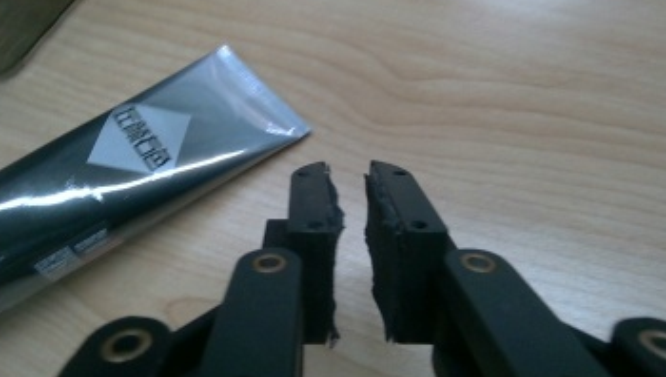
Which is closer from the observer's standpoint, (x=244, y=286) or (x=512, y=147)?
(x=244, y=286)

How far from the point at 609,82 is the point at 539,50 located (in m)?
0.030

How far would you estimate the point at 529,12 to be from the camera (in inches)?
7.42

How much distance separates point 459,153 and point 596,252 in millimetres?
56

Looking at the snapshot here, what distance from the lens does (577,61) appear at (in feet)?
0.577

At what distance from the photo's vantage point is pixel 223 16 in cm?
20.0

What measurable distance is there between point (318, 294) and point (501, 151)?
11.1cm

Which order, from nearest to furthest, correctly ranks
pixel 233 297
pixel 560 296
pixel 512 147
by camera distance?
1. pixel 233 297
2. pixel 560 296
3. pixel 512 147

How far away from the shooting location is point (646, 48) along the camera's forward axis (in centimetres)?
17.7

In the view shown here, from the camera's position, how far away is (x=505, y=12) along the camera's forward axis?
0.189 meters

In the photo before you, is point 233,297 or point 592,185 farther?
point 592,185

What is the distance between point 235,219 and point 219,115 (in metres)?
0.042

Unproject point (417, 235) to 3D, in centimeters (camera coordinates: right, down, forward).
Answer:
(1.5, 0.8, 7.5)

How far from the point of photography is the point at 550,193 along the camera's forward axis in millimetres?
152

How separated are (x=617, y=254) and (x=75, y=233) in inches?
7.02

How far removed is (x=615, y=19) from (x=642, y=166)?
0.240 ft

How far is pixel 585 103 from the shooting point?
0.548 ft

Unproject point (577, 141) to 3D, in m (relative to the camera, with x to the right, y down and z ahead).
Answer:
(0.093, -0.018, 0.160)

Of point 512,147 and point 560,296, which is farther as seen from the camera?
point 512,147

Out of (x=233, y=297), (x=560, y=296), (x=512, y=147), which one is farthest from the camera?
(x=512, y=147)

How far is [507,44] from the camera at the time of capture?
181 mm

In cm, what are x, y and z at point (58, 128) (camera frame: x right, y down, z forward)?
(-12.3, -2.7, 17.7)

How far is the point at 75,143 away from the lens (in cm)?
14.0
